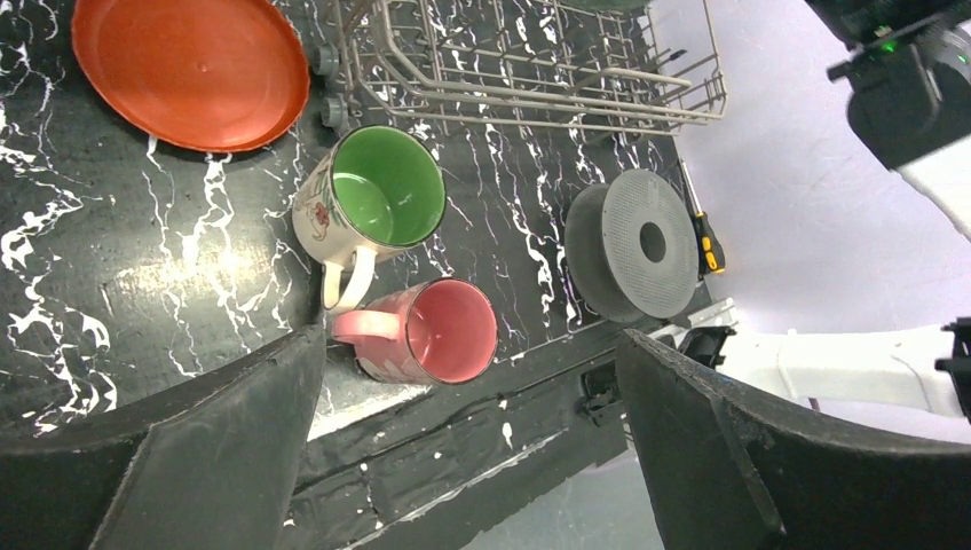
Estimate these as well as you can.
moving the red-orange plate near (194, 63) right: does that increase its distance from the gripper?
No.
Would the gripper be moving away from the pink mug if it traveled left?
No.
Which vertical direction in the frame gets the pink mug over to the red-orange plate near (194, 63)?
up
